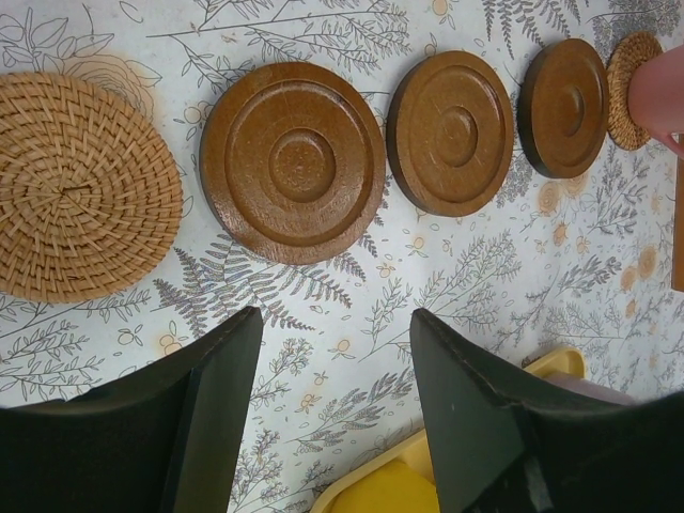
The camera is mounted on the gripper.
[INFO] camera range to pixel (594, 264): 409 millimeters.
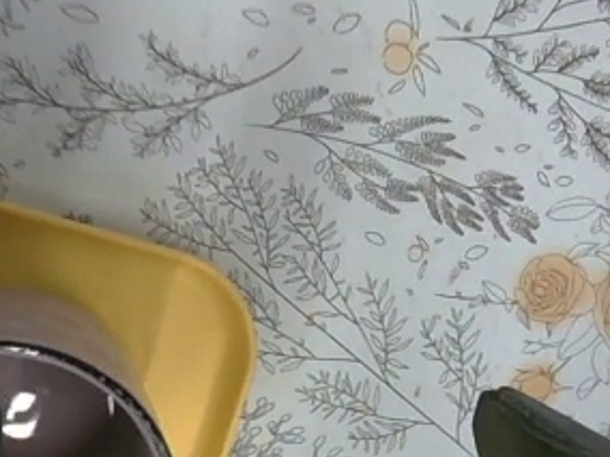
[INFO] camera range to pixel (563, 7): 308 millimeters.
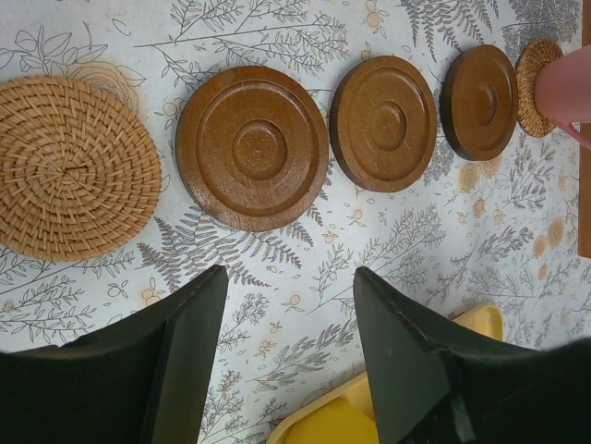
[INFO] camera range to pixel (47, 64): 187 millimeters.
